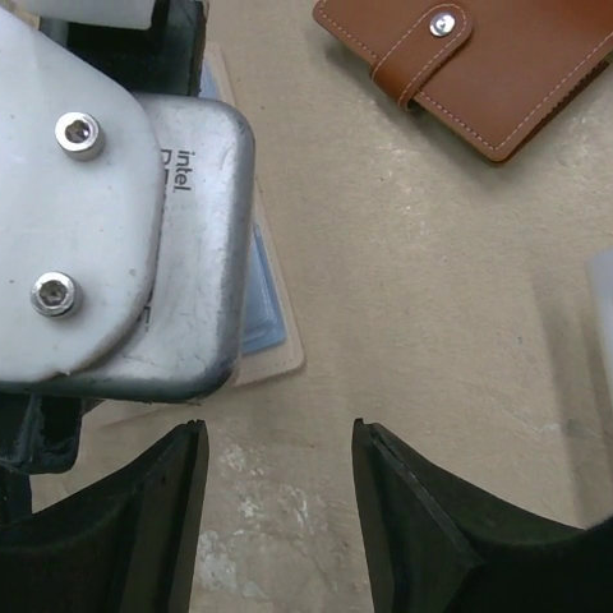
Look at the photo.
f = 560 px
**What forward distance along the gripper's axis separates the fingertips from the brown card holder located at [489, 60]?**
~12.8 centimeters

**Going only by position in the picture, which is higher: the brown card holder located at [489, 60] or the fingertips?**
The brown card holder located at [489, 60]

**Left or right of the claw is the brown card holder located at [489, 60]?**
Right

